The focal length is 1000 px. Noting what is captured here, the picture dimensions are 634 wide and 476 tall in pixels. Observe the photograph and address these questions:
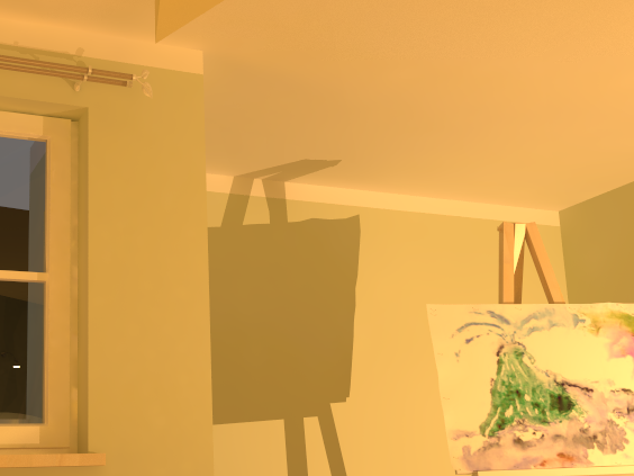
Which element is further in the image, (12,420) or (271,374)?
(271,374)

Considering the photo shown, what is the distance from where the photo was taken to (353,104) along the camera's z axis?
457 cm

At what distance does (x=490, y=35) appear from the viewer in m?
3.98

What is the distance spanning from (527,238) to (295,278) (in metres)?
1.46

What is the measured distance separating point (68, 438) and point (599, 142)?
319cm

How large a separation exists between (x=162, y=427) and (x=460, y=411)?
1.24 metres

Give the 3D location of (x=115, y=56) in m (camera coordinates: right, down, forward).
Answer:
(-0.76, -0.68, 3.76)

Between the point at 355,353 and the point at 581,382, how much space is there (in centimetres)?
163

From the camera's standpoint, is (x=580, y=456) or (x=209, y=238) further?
(x=209, y=238)

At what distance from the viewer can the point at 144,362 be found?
3.51 m

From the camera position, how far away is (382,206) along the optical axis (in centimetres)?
589

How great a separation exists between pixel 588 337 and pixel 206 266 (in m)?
1.70

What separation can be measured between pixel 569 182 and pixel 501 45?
2.05 metres

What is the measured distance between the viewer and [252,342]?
5.28 meters

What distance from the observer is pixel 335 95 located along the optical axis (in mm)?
4459

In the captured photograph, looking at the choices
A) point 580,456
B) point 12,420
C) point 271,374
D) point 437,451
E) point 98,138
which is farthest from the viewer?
point 437,451

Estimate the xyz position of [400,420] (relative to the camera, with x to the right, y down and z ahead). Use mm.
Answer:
(468, 1021, 5583)

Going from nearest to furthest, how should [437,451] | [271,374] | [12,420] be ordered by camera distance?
1. [12,420]
2. [271,374]
3. [437,451]

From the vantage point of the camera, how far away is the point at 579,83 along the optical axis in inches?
177

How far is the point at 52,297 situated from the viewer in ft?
11.6

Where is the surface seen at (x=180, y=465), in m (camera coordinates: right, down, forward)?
(-0.48, 0.80, 3.48)

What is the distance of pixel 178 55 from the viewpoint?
3.89m

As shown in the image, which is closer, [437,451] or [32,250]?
[32,250]
